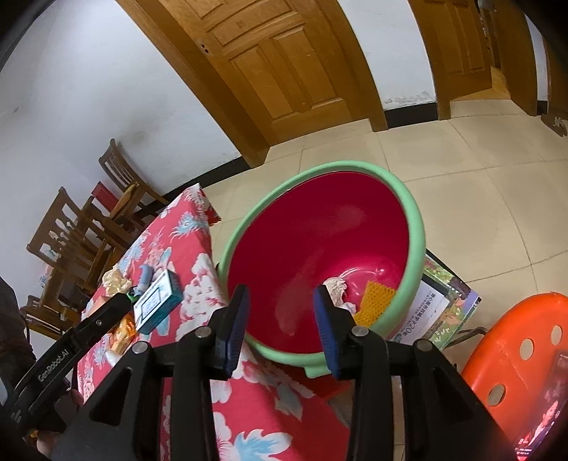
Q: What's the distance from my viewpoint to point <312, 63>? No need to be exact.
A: About 101 cm.
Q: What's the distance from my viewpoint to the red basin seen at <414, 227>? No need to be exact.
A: About 16 cm.
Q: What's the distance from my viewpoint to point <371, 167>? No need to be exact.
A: About 22 cm.
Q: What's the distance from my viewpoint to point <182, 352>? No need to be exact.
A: About 6 cm.
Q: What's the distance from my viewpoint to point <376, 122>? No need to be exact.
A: About 107 cm.
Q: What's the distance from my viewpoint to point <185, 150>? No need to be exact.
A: About 147 cm.
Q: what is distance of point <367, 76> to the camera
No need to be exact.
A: About 85 cm.
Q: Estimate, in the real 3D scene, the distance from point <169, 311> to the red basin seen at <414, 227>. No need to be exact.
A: About 28 cm.
